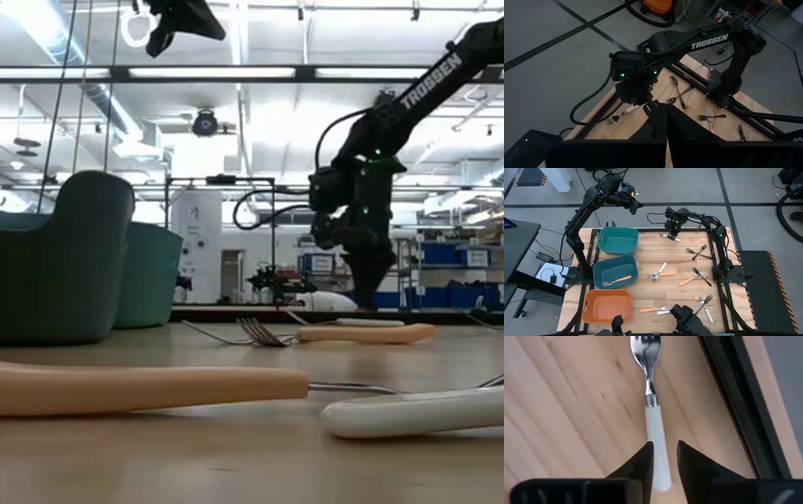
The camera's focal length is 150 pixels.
How far does the white handle at pixel <657, 441> sit to either side of the jaws (cm)?
-> 0.7 cm to the left
Tell me the along-axis distance from the gripper's tips to the white handle at pixel <657, 441>.
A: 11.3 cm
B: 3.1 cm
C: 1.7 cm
D: 6.0 cm
-> C
